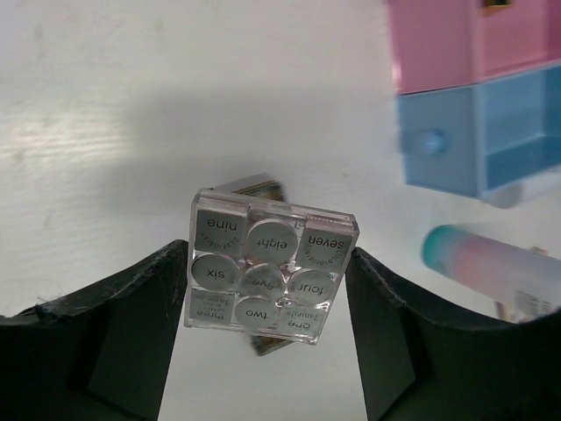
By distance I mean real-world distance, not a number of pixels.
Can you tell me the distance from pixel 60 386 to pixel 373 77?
26.0 cm

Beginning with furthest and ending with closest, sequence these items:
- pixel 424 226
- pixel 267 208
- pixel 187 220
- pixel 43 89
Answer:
pixel 424 226, pixel 187 220, pixel 43 89, pixel 267 208

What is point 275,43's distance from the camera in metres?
0.227

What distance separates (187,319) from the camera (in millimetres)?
151

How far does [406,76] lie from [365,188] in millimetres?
91

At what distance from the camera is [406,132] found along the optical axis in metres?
0.278

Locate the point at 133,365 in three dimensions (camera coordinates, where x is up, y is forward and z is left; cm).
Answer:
(-4.2, 9.4, 4.0)

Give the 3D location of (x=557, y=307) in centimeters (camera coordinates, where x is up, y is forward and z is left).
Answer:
(-5.9, 21.3, -17.4)

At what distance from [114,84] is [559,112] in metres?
0.381

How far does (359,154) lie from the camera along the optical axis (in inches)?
10.53

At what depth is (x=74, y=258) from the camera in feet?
0.697

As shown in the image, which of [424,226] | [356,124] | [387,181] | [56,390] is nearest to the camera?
[56,390]

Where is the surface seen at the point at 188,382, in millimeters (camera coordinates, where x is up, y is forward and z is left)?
(-128, 259, 70)

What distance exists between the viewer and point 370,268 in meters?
0.113

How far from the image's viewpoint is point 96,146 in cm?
20.4

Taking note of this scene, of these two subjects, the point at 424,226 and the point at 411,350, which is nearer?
the point at 411,350

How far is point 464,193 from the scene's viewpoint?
24.5 cm

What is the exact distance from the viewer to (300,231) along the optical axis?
134 millimetres

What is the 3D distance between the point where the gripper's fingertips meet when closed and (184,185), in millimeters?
102

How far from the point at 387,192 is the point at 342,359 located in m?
0.153

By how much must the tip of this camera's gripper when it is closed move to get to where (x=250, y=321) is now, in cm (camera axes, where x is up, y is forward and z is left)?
(-3.1, 0.4, 0.7)

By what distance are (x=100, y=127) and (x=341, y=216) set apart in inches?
6.09

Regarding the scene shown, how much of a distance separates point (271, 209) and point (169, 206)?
116mm

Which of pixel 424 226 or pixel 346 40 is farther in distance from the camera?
pixel 424 226

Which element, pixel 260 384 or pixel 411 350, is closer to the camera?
pixel 411 350

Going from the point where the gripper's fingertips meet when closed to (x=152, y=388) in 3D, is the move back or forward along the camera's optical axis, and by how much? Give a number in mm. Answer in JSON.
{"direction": "back", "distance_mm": 41}

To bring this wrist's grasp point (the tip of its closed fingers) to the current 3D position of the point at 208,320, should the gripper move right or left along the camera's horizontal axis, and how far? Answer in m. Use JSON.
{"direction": "left", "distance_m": 0.026}
